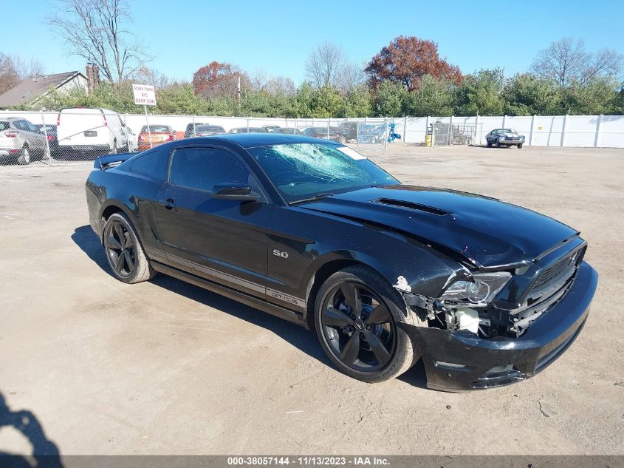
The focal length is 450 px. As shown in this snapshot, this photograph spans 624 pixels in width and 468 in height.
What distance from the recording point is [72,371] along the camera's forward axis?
322cm

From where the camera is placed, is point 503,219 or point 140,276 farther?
point 140,276

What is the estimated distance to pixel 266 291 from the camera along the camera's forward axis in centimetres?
346

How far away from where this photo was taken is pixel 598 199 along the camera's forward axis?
33.5ft

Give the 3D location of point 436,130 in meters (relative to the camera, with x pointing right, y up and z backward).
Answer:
(10.28, 8.57, -37.50)

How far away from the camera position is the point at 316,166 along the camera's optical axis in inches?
158

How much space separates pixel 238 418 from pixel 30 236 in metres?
5.81

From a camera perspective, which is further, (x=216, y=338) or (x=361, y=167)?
(x=361, y=167)

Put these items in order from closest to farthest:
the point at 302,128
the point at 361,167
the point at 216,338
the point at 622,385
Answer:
the point at 622,385
the point at 216,338
the point at 361,167
the point at 302,128

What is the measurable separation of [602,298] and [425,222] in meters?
2.68

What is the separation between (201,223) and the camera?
12.7 ft

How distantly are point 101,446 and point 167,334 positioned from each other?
1.33 meters

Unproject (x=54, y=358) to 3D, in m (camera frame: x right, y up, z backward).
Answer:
(-1.93, -0.94, -3.40)

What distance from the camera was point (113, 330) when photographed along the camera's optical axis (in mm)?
3842

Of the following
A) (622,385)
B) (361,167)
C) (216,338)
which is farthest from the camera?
(361,167)

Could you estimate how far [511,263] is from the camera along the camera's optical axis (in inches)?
102

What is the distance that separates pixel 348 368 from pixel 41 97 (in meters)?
45.0

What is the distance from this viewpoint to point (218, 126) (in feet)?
70.0

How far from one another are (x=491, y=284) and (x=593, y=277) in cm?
131

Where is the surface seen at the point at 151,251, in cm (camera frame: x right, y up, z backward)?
(-160, -18, -452)

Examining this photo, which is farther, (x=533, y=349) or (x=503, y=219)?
(x=503, y=219)

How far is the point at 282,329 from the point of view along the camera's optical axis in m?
3.88

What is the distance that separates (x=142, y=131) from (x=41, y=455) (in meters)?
19.0
